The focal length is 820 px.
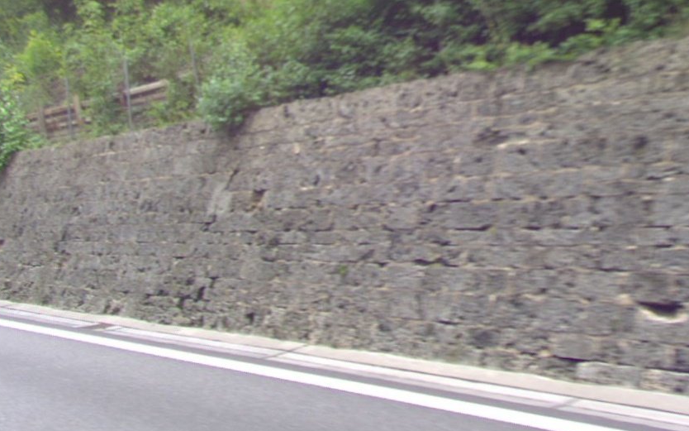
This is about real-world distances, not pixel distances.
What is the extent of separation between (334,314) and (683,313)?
4297 mm

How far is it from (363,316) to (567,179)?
115 inches

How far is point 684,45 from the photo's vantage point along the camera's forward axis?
700 centimetres

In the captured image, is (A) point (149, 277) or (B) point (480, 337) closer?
(B) point (480, 337)

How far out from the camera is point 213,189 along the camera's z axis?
489 inches

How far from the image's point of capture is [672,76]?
7000mm

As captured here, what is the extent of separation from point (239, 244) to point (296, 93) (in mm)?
2268

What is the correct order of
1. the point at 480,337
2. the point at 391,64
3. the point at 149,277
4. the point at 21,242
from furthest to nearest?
the point at 21,242
the point at 149,277
the point at 391,64
the point at 480,337

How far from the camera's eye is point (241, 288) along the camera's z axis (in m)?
11.2

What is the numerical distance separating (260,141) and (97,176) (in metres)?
4.91

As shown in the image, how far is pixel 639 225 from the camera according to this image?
6.86 metres

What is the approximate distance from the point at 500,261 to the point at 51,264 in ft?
34.7

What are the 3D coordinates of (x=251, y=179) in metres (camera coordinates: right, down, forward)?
(-1.25, -0.49, 11.75)

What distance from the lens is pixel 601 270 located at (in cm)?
707

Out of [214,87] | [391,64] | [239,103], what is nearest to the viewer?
[391,64]

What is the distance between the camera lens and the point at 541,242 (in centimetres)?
763

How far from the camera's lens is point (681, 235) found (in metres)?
6.57

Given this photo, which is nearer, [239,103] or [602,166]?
[602,166]

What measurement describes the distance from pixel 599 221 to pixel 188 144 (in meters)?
7.76

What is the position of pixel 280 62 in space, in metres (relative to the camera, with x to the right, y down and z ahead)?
(-0.91, -2.20, 12.47)

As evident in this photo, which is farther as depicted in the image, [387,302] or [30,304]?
[30,304]

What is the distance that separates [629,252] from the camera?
22.7 ft

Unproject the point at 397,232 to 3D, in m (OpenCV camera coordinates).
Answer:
(0.61, 0.18, 9.19)
